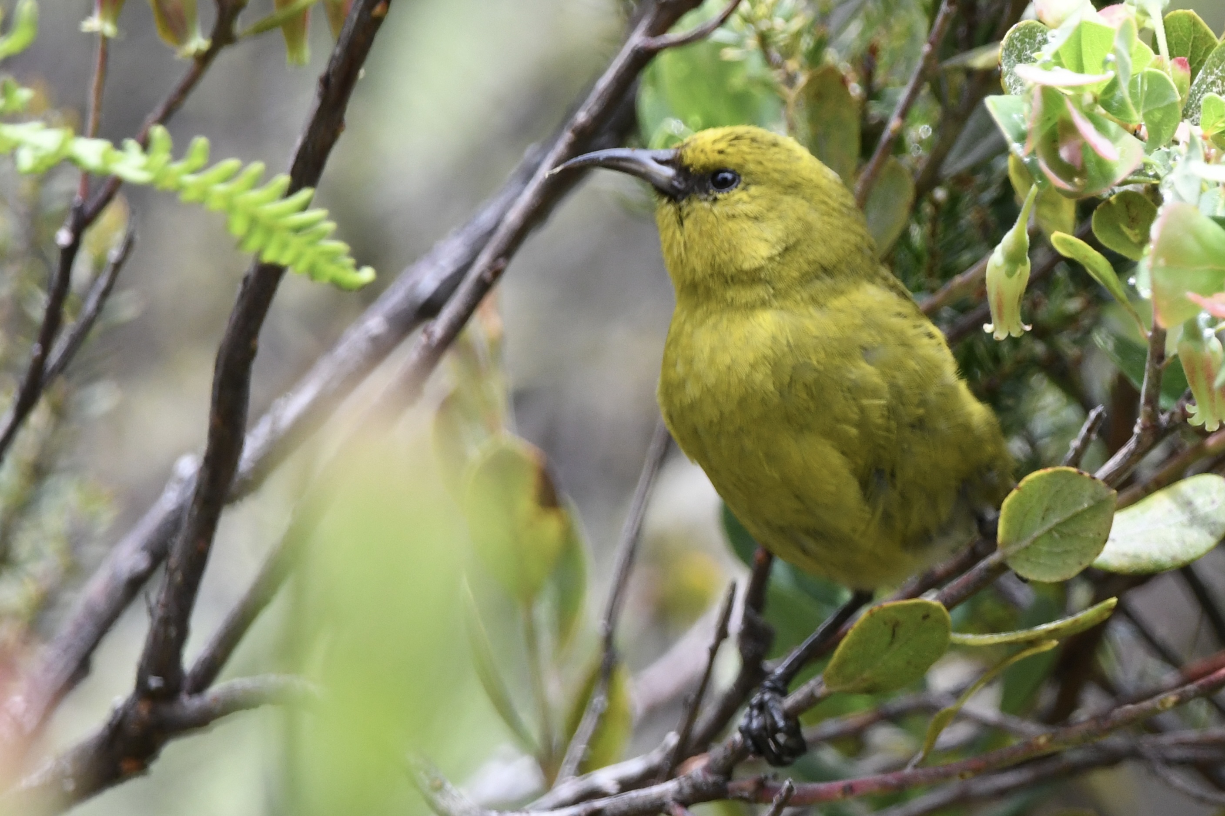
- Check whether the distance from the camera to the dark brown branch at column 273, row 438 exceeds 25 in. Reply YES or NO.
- NO
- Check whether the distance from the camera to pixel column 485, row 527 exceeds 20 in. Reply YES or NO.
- NO
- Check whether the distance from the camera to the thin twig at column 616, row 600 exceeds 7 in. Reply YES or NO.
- YES
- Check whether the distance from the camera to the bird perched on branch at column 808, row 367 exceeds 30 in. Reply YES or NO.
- NO
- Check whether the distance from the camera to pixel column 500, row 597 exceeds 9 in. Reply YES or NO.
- YES
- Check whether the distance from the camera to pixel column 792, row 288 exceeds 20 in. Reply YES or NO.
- NO
